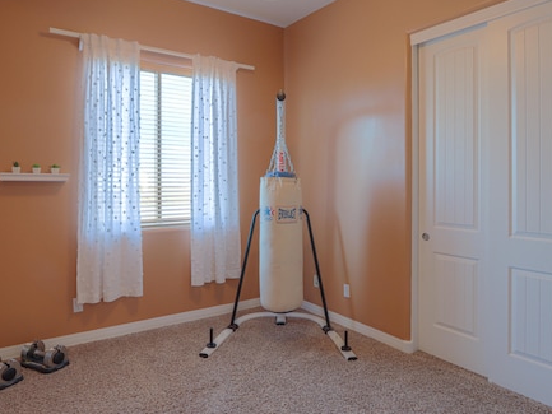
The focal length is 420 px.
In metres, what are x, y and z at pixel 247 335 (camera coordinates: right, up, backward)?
(-0.23, -1.04, -3.47)

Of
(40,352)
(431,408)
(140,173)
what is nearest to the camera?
(431,408)

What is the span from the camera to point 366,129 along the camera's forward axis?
3382mm

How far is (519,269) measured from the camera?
2.49 metres

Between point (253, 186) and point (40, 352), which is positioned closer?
point (40, 352)

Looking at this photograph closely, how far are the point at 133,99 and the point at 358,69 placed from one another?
73.0 inches

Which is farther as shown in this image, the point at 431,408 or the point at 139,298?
the point at 139,298

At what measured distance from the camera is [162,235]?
11.9 ft

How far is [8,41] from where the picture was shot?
287 centimetres

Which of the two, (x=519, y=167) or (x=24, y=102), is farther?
(x=24, y=102)

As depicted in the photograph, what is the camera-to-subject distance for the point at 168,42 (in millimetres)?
3532

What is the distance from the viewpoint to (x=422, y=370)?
9.37 feet

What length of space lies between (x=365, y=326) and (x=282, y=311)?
2.41ft

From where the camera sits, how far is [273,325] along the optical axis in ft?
12.2

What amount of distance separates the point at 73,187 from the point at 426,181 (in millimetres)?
2639

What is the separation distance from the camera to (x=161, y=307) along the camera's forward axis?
364cm

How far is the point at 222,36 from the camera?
383cm

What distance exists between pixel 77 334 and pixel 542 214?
3.30 m

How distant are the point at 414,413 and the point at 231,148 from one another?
8.27 ft

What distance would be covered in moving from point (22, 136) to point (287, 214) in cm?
199

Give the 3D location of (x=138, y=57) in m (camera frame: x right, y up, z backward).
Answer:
(-1.10, 1.20, -3.30)

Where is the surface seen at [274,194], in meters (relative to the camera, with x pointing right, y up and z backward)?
(-0.01, 0.10, -3.28)

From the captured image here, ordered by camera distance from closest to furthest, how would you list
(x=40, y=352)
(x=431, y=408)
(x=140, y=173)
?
(x=431, y=408)
(x=40, y=352)
(x=140, y=173)
